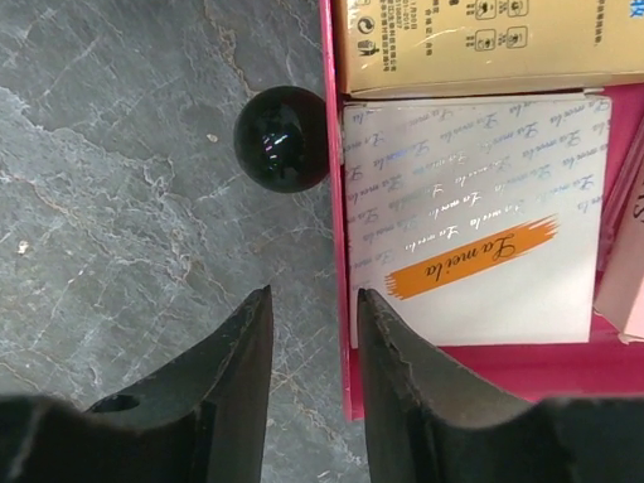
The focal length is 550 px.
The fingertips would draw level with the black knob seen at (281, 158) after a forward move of 3.1 cm.
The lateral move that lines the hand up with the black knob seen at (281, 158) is 0.9 cm left.
